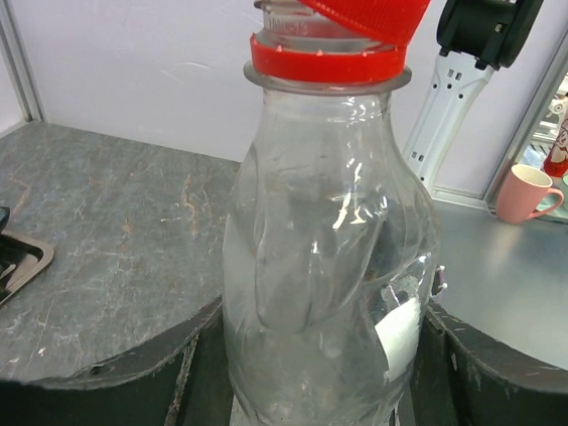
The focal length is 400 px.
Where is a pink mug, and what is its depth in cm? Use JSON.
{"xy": [527, 185], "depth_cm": 76.9}
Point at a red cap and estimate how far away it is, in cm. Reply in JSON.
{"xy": [390, 22], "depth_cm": 6.7}
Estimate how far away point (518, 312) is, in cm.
63.2
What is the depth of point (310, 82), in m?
0.068
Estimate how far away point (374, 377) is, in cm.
9.5
